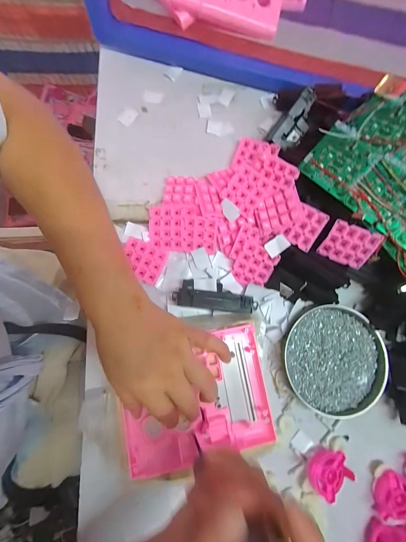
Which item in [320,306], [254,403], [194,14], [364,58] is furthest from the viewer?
[364,58]

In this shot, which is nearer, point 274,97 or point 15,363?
point 15,363

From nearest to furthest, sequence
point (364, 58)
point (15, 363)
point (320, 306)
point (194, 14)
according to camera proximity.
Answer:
point (15, 363) → point (320, 306) → point (194, 14) → point (364, 58)

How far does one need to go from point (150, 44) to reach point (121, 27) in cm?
4.9

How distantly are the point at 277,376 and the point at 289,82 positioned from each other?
1.455ft

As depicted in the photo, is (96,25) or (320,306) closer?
(320,306)

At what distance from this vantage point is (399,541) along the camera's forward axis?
0.927 feet

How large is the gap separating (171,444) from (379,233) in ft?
1.135

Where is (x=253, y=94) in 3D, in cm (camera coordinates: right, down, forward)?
(8.4, -29.5, 41.2)

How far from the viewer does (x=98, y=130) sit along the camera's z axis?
360 mm

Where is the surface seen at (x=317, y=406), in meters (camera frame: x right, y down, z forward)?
(0.143, 0.169, 0.309)

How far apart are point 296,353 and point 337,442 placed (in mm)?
126

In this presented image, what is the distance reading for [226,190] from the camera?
1.089 feet

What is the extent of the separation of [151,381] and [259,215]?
0.244 metres

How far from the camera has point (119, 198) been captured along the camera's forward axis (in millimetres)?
347

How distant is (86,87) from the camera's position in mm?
1065

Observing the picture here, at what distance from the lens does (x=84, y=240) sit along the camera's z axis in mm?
225

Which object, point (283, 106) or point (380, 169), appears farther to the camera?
point (283, 106)

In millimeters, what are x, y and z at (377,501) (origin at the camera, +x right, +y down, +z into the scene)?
(218, 288, 308)

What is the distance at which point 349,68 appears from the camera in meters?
0.389

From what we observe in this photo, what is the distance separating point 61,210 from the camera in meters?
0.229

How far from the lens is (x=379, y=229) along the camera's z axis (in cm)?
29.9

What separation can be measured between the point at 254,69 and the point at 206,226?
0.902 ft
